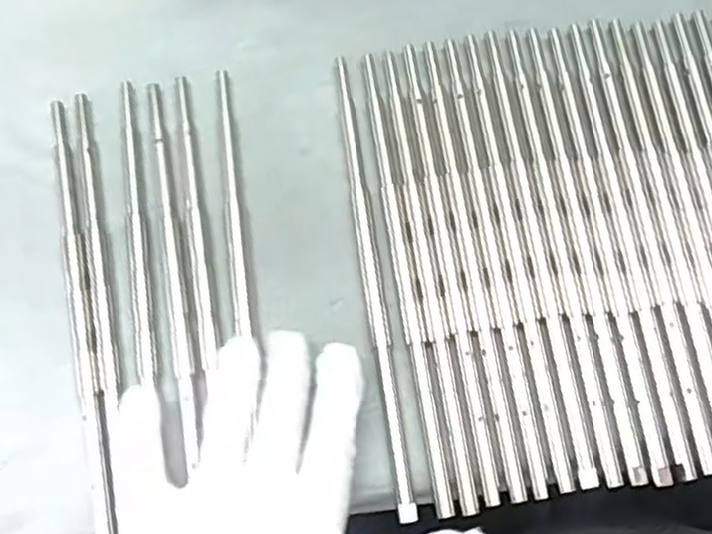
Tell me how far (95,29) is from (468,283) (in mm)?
221

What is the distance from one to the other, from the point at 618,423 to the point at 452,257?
9.9cm

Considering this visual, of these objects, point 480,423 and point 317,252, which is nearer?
point 480,423

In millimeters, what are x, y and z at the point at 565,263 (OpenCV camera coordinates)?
(92, -2, 331)

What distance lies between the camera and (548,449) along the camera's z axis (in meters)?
0.310

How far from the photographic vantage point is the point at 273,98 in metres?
0.371

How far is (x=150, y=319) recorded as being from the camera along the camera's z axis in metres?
0.342

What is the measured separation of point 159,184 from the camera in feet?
1.187

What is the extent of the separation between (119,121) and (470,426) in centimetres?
21.6

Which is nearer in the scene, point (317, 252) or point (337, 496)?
point (337, 496)

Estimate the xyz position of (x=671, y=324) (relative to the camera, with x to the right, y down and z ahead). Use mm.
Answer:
(135, 24, 319)

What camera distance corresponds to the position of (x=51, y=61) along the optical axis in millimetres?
382

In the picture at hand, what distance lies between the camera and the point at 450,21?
1.226 ft

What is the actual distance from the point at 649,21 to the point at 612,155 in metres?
0.074

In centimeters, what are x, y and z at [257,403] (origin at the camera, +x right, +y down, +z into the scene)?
(-4.0, 5.6, 31.3)

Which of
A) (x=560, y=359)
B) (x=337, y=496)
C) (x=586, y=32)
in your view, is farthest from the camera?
(x=586, y=32)

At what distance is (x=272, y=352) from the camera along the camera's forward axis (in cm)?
32.3

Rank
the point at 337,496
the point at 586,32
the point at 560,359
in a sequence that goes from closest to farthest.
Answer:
1. the point at 337,496
2. the point at 560,359
3. the point at 586,32

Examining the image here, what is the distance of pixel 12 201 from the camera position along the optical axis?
363mm

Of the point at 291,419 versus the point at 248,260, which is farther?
the point at 248,260

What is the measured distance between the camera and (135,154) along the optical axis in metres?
0.367

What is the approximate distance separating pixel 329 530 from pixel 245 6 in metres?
0.253

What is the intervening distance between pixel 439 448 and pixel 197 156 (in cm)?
17.4
